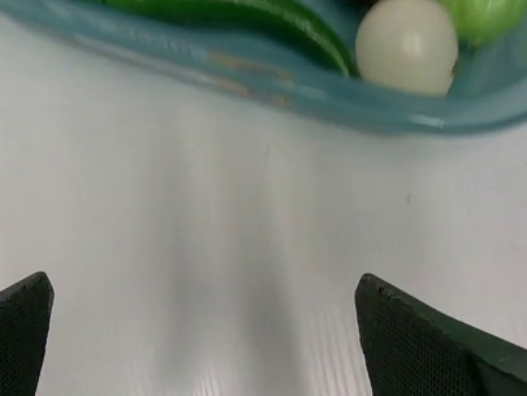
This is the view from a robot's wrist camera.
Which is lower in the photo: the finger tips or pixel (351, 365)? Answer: Pixel (351, 365)
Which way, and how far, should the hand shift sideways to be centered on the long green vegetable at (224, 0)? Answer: 13 mm right
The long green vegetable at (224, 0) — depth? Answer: About 282 mm
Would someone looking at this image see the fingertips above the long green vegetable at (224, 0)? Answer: No
